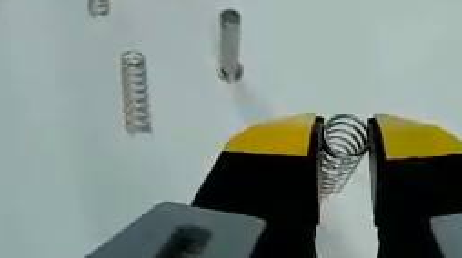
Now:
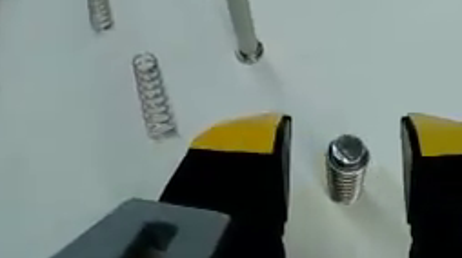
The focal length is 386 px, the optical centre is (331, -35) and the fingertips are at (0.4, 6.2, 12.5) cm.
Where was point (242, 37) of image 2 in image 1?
[226, 56]
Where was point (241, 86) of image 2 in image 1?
[218, 99]
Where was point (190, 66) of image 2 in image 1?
[174, 69]
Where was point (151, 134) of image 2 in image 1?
[127, 127]
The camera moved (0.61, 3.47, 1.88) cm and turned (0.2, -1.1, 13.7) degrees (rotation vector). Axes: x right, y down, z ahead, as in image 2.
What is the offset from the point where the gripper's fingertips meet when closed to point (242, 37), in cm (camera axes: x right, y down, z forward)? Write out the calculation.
Match in image 1: (226, 56)
Lens distortion: too large to triangulate
Depth ≈ 22.3 cm
Right of the camera ≈ -5.3 cm
Down from the camera ≈ 4.3 cm
Offset = (right, down, depth) − fingertips = (-5.3, 4.3, 22.3) − (0.4, 6.2, 12.5) = (-5.7, -1.9, 9.8) cm
Would closing now pinch that exact spot? no
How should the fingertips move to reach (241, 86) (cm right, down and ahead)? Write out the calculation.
Match in image 1: (218, 99)
Lens distortion: too large to triangulate
Depth ≈ 21.6 cm
Right of the camera ≈ -5.4 cm
Down from the camera ≈ 7.1 cm
Offset = (right, down, depth) − fingertips = (-5.4, 7.1, 21.6) − (0.4, 6.2, 12.5) = (-5.8, 0.9, 9.1) cm
Would closing now pinch that exact spot? no
